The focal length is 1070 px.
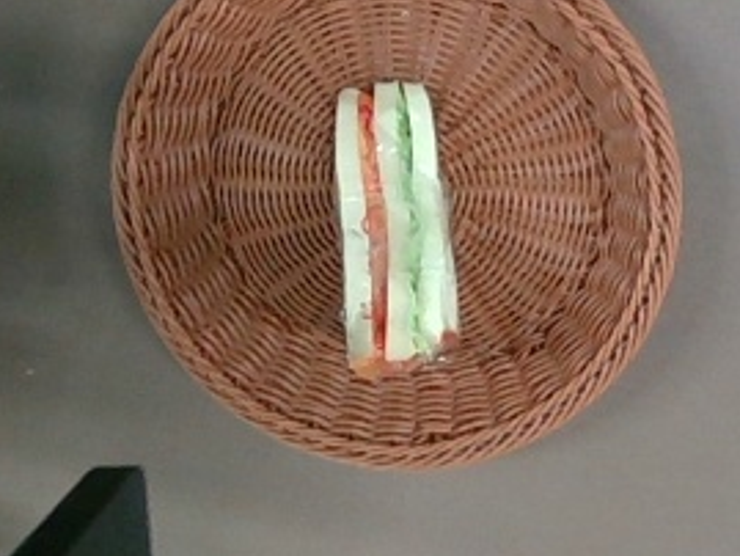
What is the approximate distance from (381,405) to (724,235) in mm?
211

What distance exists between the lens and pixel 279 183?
1.967 ft

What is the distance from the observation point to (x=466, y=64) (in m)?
0.554

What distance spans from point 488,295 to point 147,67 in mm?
215

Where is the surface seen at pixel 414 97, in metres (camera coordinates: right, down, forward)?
(0.023, -0.092, 0.543)

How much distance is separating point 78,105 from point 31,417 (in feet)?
0.636

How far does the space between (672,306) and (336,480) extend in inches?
8.86

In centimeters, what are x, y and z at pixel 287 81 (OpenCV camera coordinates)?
(-4.3, -10.7, 58.1)

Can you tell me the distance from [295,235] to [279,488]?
16.2 centimetres

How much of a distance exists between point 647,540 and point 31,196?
0.409 meters

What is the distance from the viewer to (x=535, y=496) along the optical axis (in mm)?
638

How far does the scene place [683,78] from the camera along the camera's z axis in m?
0.546

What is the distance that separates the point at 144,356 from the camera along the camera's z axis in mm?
665

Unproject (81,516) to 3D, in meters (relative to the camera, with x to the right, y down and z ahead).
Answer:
(-0.034, 0.028, 0.143)

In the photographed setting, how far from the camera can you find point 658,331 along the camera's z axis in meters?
0.591

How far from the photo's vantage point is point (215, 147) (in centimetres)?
60.3

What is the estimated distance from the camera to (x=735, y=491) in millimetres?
610

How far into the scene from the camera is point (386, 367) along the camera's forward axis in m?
0.504
